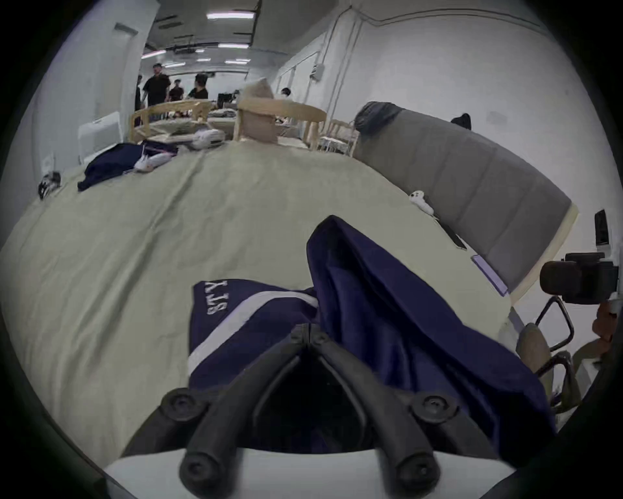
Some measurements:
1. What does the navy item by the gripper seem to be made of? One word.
Fabric
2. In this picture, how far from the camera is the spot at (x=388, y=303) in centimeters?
15.0 cm.
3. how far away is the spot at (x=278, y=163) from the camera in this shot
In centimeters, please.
58.5 cm.
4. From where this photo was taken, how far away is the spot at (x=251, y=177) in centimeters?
43.9 cm.
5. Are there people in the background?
Yes, several people.
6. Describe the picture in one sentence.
A fisheye view shows a black gripper over a navy garment on a bed with a pale green sheet and a grey padded headboard, with people in the background of a white-walled room.
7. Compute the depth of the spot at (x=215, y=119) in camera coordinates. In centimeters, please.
151.4 cm.
